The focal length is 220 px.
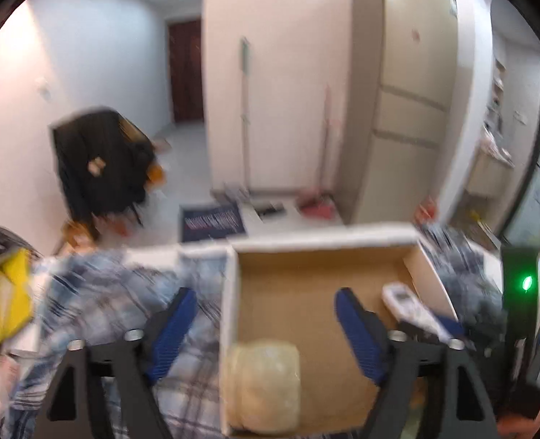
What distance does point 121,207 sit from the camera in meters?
1.097

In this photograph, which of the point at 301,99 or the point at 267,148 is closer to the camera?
the point at 301,99

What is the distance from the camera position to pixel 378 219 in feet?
4.359

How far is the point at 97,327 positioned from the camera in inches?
6.20

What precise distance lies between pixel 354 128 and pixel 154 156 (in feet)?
3.921

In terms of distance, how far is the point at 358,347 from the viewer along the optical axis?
2.95 inches

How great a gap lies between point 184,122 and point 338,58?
10.849 ft

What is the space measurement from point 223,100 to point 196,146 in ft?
5.215

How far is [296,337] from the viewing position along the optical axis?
0.193m

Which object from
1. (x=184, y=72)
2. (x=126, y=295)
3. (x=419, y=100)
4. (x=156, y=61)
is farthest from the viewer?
(x=184, y=72)

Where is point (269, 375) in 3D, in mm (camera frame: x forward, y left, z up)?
(109, 0, -92)

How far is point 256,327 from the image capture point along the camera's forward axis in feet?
0.658

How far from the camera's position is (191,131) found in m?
3.278

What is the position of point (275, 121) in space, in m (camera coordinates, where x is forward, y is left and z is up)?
(1.372, -0.038, 0.649)

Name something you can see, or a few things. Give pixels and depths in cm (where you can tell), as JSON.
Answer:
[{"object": "yellow bag", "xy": [4, 294]}, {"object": "jar", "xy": [263, 382], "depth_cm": 10.5}, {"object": "remote", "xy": [411, 309], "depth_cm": 18.6}, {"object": "box", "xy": [302, 298], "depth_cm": 22.9}]

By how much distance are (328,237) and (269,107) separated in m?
1.251

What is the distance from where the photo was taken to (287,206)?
5.359 ft

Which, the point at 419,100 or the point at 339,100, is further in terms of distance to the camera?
the point at 339,100
